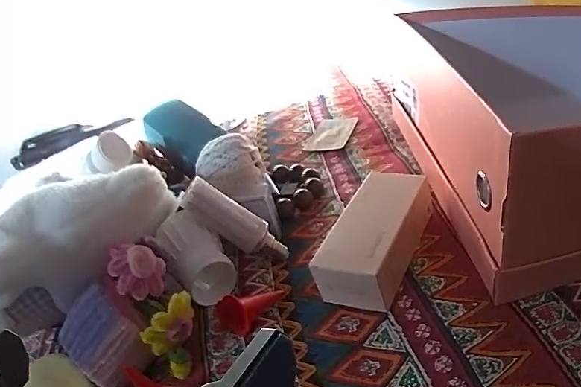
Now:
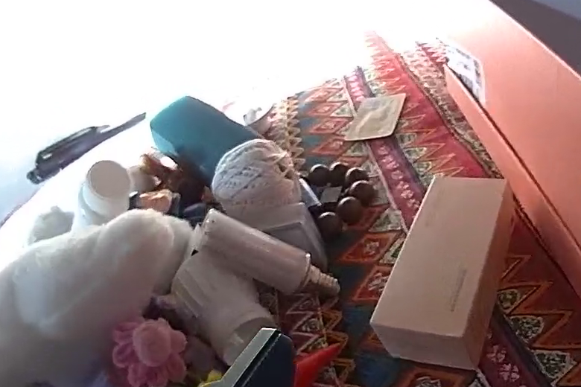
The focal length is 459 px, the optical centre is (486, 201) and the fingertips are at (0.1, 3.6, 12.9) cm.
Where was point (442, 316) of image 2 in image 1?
[362, 261]
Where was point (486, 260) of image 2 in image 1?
[401, 227]
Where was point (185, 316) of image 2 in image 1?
[165, 255]
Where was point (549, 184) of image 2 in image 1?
[455, 178]
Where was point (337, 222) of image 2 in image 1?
[291, 207]
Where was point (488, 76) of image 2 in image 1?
[421, 100]
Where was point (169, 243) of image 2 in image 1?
[164, 194]
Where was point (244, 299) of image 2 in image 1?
[212, 247]
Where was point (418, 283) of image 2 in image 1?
[347, 241]
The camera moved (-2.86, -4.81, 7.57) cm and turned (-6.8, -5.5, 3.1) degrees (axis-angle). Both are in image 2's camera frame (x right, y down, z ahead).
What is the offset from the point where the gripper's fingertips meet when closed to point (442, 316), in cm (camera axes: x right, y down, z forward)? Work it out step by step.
Same point in image 1: (362, 261)
Lens distortion: small
With the camera's turn undone = (362, 261) rotated by (6.8, 5.5, -3.1) degrees = (411, 211)
Parallax in y = 211 - 316 = -105 px
Pixels from centre = 211 - 201 = 10 px
Depth = (focal length · move down - pixels from centre · move ahead) / parallax = (459 · (-4.81) - 10 · 7.57) / (-105) = (-2207.79 - 75.7) / (-105) = -2283.49 / (-105) = 21.7 cm
Right of the camera ≈ -2.2 cm
Down from the camera ≈ 5.6 cm
Offset = (right, down, depth) - fingertips = (-2.2, 5.6, 21.7) - (0.1, 3.6, 12.9) = (-2.3, 2.0, 8.8) cm
Is that point where the fingertips would close? no
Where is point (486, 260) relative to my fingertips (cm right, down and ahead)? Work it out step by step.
Same point in image 1: (401, 227)
Lens distortion: small
With the camera's turn undone = (401, 227) rotated by (6.8, 5.5, -3.1) degrees = (446, 176)
Parallax in y = 176 - 260 = -84 px
Pixels from centre = 176 - 201 = -25 px
Depth = (focal length · move down - pixels from centre · move ahead) / parallax = (459 · (-4.81) - (-25) · 7.57) / (-84) = (-2207.79 - (-189.25)) / (-84) = -2018.54 / (-84) = 24.0 cm
Right of the camera = (x - centre x) · depth / focal length = (486 - 486) · 24.0 / 459 = 0.0 cm
Down from the camera = (y - centre y) · depth / focal length = (260 - 201) · 24.0 / 459 = 3.1 cm
Offset = (right, down, depth) - fingertips = (0.0, 3.1, 24.0) - (0.1, 3.6, 12.9) = (-0.1, -0.5, 11.1) cm
Is that point where the fingertips would close? no
